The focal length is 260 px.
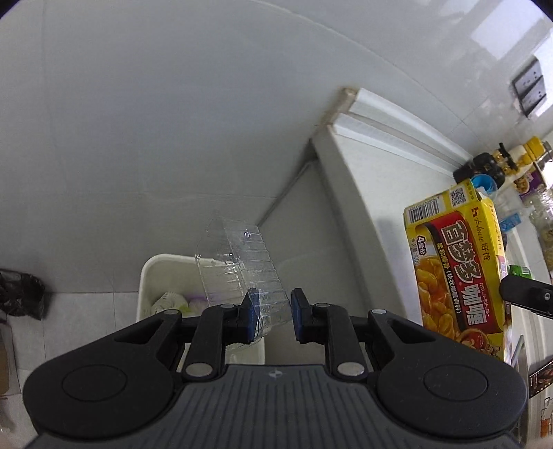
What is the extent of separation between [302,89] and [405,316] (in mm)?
243

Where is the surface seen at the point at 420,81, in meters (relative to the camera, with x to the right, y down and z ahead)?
(0.186, -0.192, 0.243)

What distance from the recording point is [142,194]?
318 mm

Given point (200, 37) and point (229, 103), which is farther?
point (229, 103)

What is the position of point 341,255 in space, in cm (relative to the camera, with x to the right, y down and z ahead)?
(7.7, 2.5, 28.3)

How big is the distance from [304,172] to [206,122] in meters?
0.159

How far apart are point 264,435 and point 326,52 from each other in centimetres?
27.0

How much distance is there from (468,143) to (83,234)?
755 millimetres

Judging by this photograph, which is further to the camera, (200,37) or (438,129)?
(438,129)

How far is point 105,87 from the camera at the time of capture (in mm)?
166

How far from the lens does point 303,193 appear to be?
0.353 meters

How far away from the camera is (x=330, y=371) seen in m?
0.060

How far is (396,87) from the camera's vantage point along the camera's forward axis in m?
0.251

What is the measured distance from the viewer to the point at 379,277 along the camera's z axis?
0.721ft

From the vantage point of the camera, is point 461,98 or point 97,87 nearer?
point 97,87

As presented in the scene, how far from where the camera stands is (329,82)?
0.233 m

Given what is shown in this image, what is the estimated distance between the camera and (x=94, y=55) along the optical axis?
0.132 meters
